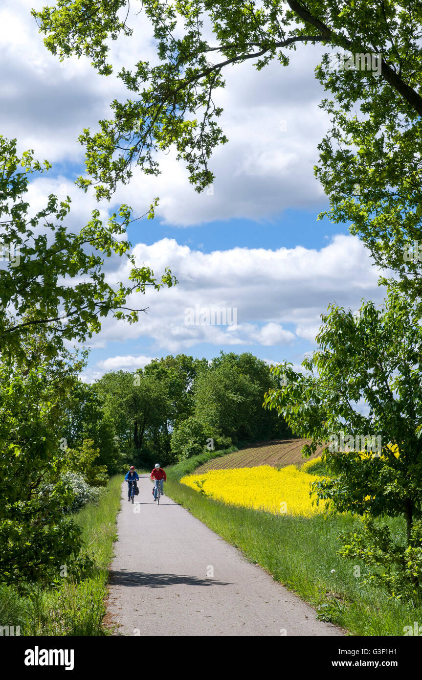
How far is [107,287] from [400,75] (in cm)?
761

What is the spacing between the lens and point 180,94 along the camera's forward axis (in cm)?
1112

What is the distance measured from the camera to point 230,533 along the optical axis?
44.0ft

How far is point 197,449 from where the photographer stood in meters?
58.8

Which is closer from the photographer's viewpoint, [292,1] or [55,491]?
[55,491]

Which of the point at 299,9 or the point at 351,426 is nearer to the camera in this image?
the point at 351,426

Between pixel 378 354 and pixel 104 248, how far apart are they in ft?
13.7

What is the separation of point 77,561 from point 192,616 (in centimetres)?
166

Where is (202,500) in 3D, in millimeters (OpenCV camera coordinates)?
(-339, 6522, 21766)

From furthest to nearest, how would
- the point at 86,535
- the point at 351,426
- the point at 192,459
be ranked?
the point at 192,459
the point at 86,535
the point at 351,426

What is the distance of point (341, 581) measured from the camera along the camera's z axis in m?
8.06

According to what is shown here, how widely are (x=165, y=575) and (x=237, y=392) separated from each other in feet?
194

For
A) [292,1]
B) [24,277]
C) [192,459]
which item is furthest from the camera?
[192,459]

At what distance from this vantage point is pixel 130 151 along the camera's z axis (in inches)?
404

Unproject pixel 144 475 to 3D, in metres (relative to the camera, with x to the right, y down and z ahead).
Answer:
(-7.41, 15.17, 59.97)

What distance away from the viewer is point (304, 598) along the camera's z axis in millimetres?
7738

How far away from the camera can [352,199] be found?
50.2 feet

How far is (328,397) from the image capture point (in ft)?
26.0

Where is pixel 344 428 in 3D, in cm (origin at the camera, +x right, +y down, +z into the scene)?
(193, 128, 775)

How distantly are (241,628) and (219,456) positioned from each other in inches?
1903

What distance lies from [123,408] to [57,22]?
72034 millimetres
